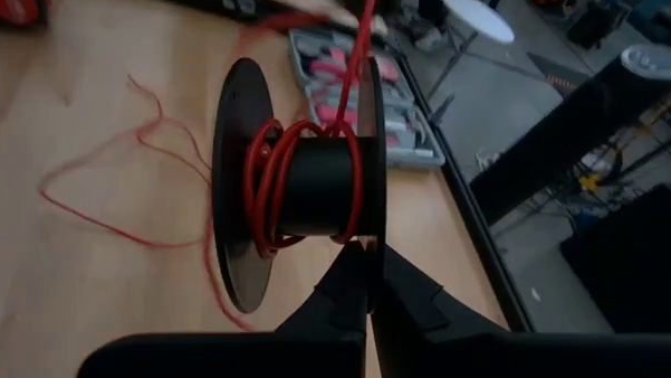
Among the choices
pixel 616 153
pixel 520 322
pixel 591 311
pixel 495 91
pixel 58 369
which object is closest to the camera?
pixel 58 369

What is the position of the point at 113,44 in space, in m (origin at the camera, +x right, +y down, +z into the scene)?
(-0.266, -0.173, 0.430)

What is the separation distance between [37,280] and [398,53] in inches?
24.91

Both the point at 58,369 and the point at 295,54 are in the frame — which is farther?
the point at 295,54

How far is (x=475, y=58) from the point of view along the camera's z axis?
317.4 centimetres

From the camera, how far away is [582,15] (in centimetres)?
449.5

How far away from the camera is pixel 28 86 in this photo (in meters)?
0.348

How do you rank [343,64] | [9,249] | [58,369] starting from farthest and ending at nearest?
1. [343,64]
2. [9,249]
3. [58,369]

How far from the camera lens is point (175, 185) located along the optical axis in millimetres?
353

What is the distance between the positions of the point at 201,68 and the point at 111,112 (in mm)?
138

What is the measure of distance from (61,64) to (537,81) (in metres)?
3.942

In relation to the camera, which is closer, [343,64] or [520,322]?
[520,322]

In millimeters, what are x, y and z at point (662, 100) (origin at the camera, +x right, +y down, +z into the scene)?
(681, -185, 756)

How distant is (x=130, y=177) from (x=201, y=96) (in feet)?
0.482

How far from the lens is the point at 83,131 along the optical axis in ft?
1.131

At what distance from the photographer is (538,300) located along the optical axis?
64.89 inches

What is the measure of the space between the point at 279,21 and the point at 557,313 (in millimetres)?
1749

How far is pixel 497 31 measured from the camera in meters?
1.630

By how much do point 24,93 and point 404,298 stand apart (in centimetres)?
43.0

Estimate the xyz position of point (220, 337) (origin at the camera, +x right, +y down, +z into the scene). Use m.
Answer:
(-0.011, 0.014, 0.035)

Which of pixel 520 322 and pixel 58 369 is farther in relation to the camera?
pixel 520 322

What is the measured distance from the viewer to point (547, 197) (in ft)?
6.973

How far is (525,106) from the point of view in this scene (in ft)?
9.768
